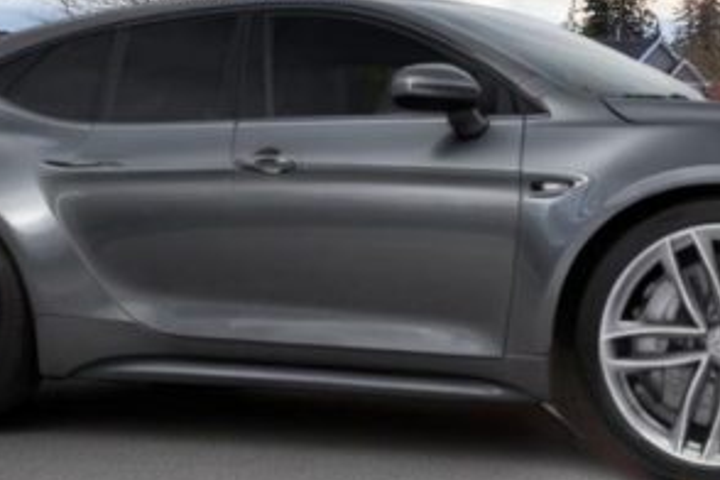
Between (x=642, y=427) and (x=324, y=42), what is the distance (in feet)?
5.62

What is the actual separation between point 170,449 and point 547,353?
149 cm

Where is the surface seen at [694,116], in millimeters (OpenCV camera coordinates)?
(1025, -380, 4562)

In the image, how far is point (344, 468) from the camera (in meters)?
4.95

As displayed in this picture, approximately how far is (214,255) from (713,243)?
5.48ft

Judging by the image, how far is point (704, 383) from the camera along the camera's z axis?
14.7ft

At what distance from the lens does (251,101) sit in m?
5.22

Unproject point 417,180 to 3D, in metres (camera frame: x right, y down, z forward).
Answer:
(0.18, -0.19, 4.77)

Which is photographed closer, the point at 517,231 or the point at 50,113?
the point at 517,231

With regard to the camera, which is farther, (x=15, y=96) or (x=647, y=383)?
(x=15, y=96)

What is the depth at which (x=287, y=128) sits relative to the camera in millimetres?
5063

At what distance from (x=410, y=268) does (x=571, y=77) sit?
2.74 feet

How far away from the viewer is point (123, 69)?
18.1 feet

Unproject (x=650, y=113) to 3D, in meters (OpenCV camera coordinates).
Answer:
(0.90, -0.39, 4.64)

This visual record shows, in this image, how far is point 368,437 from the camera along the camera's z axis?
5462 millimetres

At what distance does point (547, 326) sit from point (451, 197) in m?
0.51

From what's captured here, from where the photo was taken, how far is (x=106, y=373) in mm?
5330

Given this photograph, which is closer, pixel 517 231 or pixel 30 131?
pixel 517 231

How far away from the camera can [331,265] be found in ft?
16.1

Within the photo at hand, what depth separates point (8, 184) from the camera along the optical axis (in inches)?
214

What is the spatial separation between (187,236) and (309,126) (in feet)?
1.84
